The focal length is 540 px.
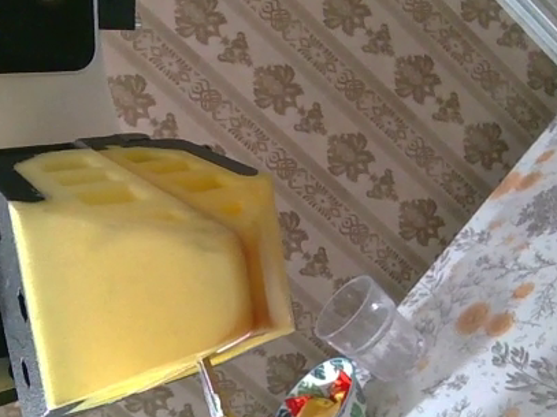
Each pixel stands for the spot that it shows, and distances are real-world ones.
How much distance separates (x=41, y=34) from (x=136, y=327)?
0.089 m

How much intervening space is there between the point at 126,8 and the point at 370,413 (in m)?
0.501

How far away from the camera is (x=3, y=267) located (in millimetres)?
96

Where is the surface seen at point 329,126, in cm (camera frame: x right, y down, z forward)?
(6.7, -11.0, 74.2)

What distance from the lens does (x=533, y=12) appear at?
2.538ft

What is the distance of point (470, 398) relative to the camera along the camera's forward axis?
45.2 centimetres

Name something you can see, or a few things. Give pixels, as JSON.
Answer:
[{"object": "clear cup", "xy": [361, 324]}, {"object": "key", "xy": [208, 386]}]

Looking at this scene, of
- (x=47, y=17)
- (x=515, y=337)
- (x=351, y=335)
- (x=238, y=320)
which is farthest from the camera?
(x=351, y=335)

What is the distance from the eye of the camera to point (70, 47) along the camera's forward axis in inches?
5.32

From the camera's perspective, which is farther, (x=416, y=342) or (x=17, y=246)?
(x=416, y=342)

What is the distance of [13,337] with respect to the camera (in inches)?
3.88

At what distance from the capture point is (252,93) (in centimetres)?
72.1

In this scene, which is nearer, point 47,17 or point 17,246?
point 17,246

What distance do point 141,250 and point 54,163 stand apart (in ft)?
0.149

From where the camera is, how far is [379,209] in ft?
2.481

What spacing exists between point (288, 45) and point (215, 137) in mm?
156

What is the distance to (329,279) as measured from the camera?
0.743 m

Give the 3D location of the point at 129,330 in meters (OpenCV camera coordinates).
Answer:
(-0.022, 0.018, 0.076)
